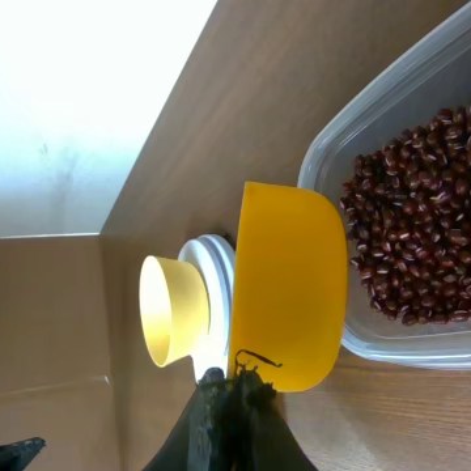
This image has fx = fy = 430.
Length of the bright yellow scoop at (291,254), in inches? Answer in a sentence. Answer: Tip to tip, the bright yellow scoop at (291,254) measures about 2.3 inches.
